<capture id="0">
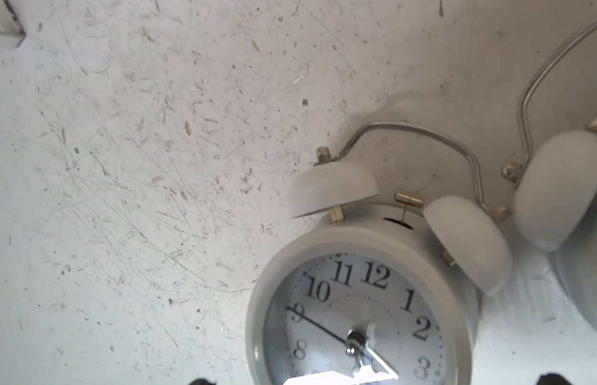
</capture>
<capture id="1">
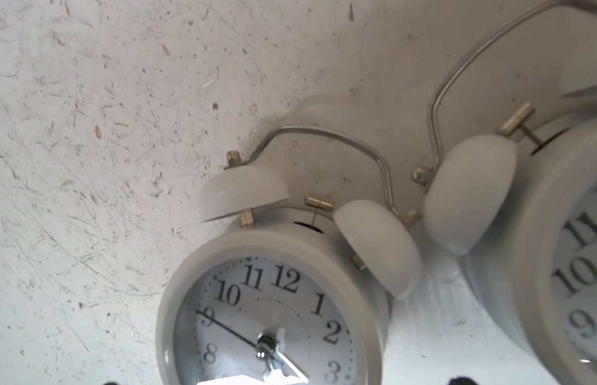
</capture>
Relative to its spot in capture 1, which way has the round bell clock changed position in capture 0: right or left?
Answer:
Right
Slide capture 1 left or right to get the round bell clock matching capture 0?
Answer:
Right
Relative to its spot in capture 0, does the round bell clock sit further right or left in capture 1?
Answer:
Left
